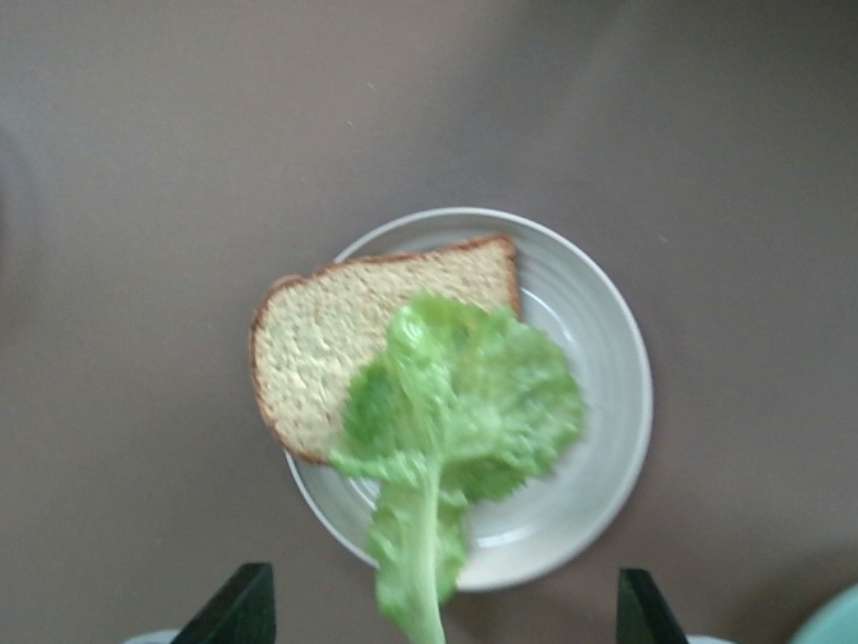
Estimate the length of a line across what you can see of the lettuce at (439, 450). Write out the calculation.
True size ≈ 13.8 cm
Edge pixels: (375, 560), (517, 319)
Size in the image = √((517 − 375)² + (560 − 319)²) = 280 px
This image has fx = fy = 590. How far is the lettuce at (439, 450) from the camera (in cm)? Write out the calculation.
Depth = focal length × true size ÷ size in the image = 590 × 13.8 ÷ 280 = 29.1 cm
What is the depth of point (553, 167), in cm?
32.7
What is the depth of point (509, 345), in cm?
29.2
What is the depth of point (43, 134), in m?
0.38
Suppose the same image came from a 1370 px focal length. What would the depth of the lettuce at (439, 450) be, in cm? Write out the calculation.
Depth = focal length × true size ÷ size in the image = 1370 × 13.8 ÷ 280 = 67.5 cm
